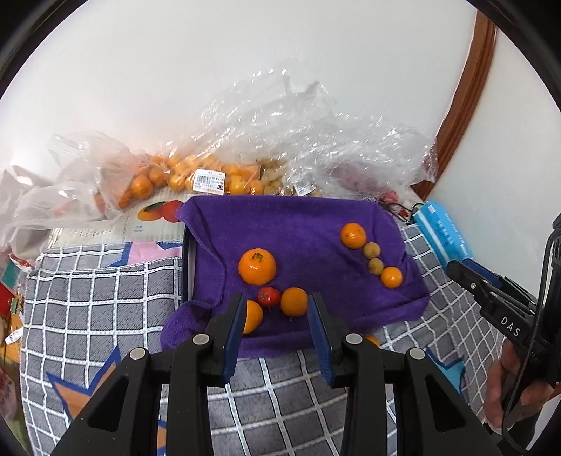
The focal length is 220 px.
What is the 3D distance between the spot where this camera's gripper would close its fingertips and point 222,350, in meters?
0.063

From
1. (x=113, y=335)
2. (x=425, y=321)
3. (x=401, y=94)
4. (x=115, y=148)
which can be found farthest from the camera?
(x=401, y=94)

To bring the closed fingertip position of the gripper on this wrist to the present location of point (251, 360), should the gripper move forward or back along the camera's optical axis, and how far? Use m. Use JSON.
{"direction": "forward", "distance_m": 0.070}

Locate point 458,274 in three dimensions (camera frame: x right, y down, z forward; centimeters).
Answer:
(17.1, 2.9, 14.9)

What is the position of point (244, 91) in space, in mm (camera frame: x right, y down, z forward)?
(-46, -220, 254)

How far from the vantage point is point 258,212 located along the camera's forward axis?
1.041 ft

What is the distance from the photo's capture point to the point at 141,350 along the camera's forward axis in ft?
0.208

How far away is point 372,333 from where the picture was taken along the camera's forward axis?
245mm

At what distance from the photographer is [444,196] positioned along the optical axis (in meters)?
0.526

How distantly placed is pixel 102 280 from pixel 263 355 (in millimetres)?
224

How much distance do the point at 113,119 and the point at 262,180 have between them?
31.8cm

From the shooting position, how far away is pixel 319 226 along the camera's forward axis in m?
0.341

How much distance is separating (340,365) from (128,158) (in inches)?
13.68

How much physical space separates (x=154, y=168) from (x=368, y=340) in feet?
1.287

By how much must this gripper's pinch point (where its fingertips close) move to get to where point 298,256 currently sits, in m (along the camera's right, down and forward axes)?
(0.030, -0.017, 0.167)

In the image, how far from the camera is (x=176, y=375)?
0.180 ft

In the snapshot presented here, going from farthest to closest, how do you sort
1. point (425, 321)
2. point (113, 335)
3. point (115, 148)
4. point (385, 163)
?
1. point (385, 163)
2. point (425, 321)
3. point (115, 148)
4. point (113, 335)

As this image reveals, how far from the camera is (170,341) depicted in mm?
165

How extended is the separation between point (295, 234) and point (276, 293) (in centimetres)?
11.6

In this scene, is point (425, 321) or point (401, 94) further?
point (401, 94)

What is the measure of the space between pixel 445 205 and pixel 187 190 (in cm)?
72.0

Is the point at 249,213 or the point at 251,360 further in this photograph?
the point at 249,213

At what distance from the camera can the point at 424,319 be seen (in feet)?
0.881

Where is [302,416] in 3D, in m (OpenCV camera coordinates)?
(0.026, 0.177, 0.169)

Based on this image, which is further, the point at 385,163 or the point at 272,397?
the point at 385,163

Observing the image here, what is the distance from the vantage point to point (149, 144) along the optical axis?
33.2 centimetres

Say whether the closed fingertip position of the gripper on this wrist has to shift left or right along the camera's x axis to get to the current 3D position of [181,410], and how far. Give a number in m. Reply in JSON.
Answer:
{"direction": "left", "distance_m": 0.026}
